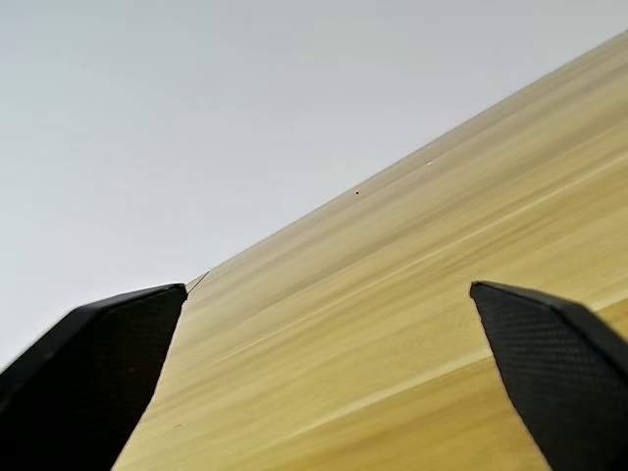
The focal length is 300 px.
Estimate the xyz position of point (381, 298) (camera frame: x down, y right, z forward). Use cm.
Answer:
(3.6, 4.9, 23.3)

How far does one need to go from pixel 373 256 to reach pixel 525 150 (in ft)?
0.68

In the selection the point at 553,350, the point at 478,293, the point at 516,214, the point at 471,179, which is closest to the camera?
the point at 553,350

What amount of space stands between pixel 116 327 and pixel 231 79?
1.815 ft

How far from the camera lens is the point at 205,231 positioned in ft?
2.05

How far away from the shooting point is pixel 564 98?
393mm

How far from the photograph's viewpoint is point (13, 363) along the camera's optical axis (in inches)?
1.99

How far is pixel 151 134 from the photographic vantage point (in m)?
0.54

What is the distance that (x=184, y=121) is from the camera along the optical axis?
535mm

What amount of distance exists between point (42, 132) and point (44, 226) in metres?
0.19

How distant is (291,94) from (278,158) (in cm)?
11.1

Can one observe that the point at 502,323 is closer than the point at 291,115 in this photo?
Yes

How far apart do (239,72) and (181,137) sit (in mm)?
158

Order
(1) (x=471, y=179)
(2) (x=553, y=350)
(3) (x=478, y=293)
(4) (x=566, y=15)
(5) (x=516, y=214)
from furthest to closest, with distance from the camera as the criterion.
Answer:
(4) (x=566, y=15) > (1) (x=471, y=179) > (5) (x=516, y=214) > (3) (x=478, y=293) > (2) (x=553, y=350)

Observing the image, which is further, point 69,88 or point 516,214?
point 69,88

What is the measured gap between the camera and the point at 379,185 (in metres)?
0.51

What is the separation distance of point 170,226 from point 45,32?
0.37 m

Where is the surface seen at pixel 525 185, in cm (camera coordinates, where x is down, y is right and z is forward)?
(-6.0, 18.4, 26.5)

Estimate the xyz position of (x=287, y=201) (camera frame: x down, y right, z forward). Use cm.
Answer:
(-10.5, -6.2, 60.5)

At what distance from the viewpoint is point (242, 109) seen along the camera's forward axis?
0.53 meters

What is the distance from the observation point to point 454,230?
26.3 cm

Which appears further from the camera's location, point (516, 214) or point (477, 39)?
point (477, 39)

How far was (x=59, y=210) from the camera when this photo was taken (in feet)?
1.95
